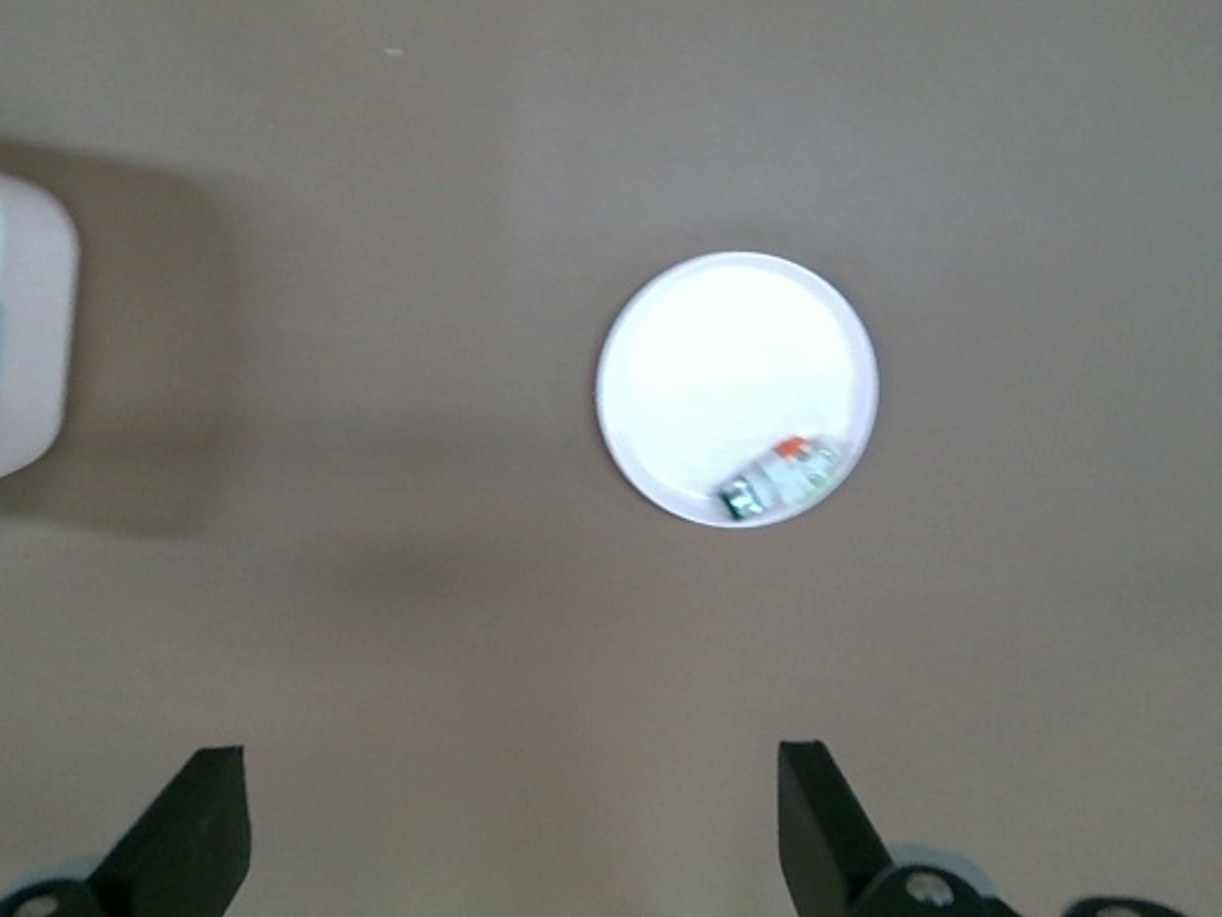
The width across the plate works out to 18.9 cm.
